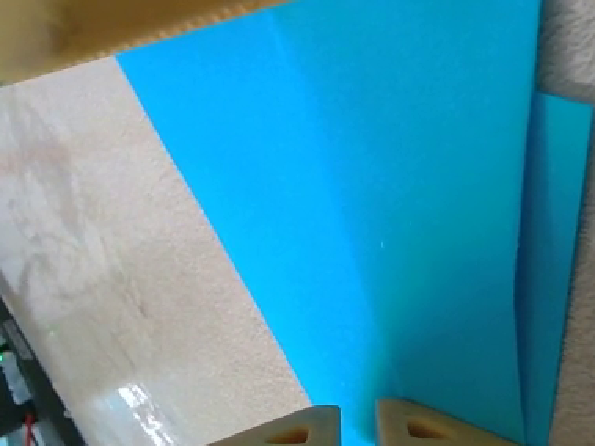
distance camera to the spot at column 584, row 27:
50 millimeters.
farther object (the spot at column 229, row 63 | the spot at column 537, row 394):
The spot at column 229, row 63.
the spot at column 280, row 35 depth estimate:
80 millimeters.
depth to the spot at column 573, row 294:
60 millimeters.
range to the spot at column 452, row 198:
67 millimeters.
